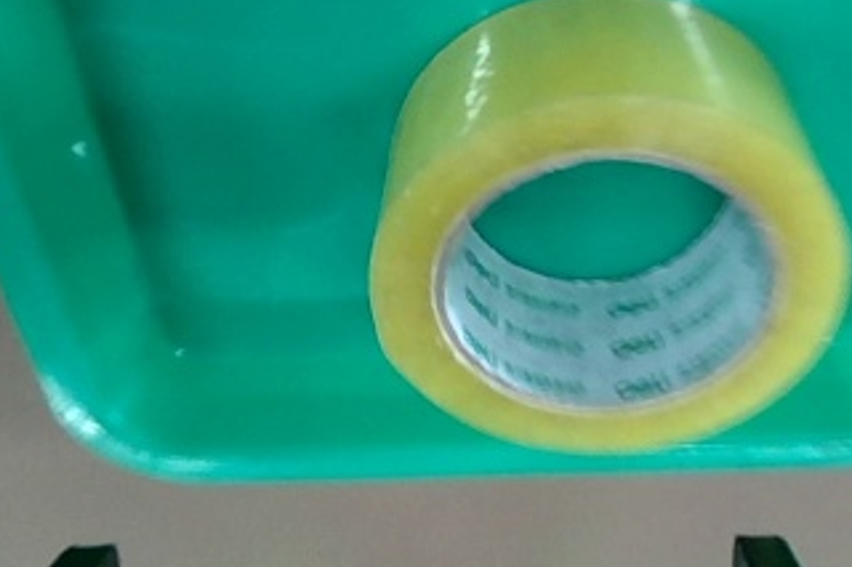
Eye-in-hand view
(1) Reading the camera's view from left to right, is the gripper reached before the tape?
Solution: yes
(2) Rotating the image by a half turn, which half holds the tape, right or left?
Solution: left
